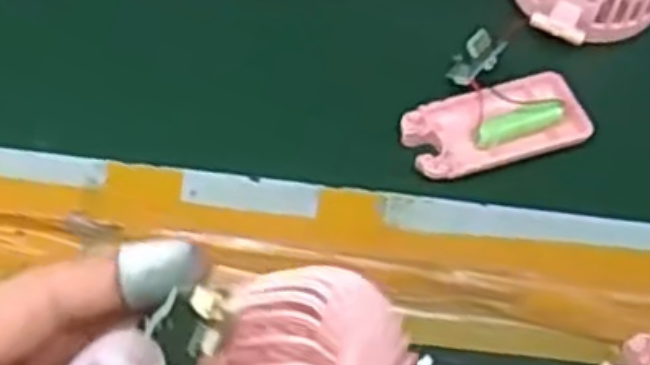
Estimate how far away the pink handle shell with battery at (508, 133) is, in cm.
51.4
